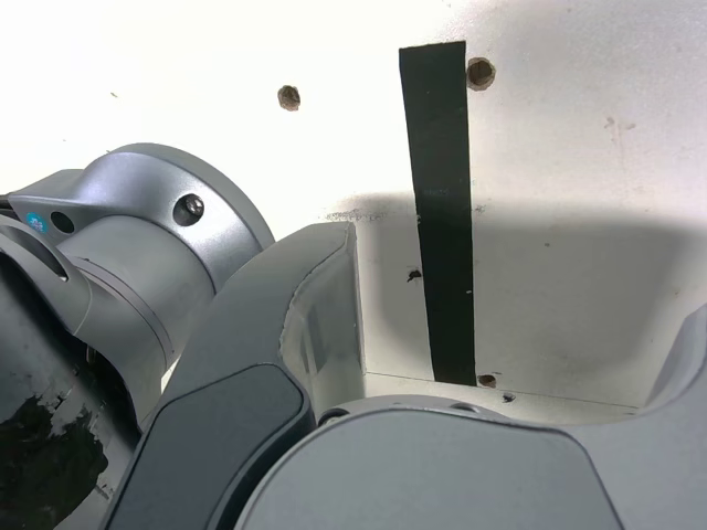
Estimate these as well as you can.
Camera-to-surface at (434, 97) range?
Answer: About 13.7 centimeters.
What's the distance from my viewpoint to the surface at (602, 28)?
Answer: About 11.4 centimeters.
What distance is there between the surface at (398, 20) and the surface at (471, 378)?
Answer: About 15.4 centimeters.
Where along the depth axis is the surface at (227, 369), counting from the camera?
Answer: About 7.6 centimeters.
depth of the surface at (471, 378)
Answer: About 20.4 centimeters.
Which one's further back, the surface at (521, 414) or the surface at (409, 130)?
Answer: The surface at (521, 414).
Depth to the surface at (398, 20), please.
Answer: About 12.8 centimeters.
